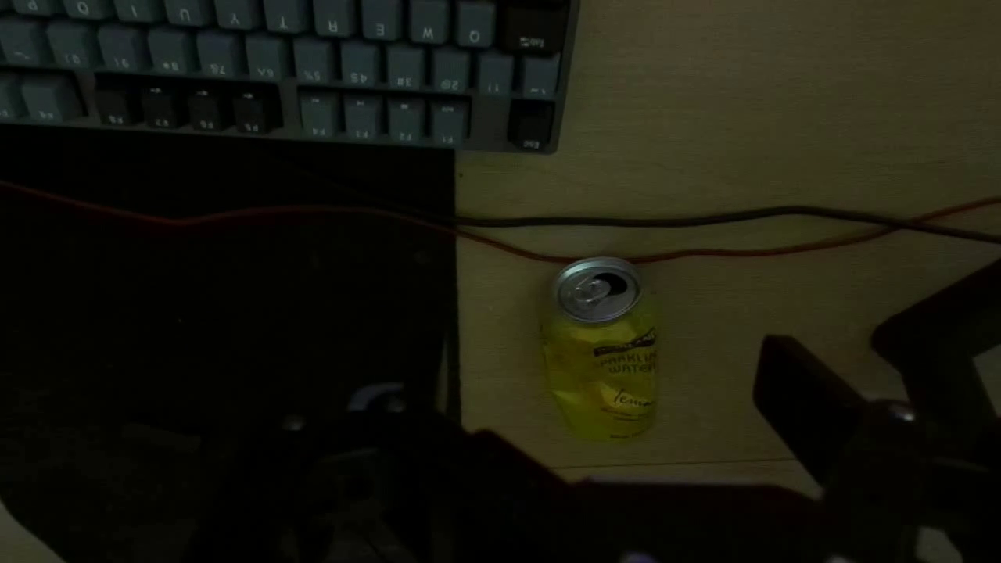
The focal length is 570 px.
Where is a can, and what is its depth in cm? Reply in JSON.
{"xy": [599, 327], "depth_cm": 32.6}
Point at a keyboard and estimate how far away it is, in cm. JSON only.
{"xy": [401, 73], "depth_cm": 26.2}
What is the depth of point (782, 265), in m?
0.37
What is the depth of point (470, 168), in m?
0.31
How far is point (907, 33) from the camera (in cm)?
27.9
